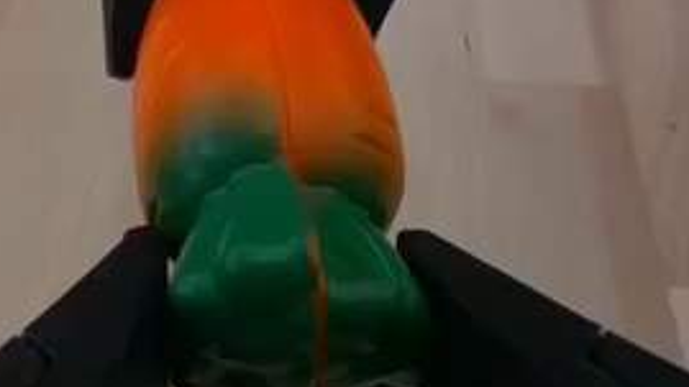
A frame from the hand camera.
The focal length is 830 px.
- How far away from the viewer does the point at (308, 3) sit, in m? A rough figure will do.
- 0.11 metres
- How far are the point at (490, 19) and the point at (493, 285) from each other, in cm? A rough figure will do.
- 25 centimetres
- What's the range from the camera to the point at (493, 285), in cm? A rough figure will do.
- 9 centimetres
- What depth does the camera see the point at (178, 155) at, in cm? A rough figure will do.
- 10 centimetres
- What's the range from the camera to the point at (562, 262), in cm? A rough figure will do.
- 27 centimetres
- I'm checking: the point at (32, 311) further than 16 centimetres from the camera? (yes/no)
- yes
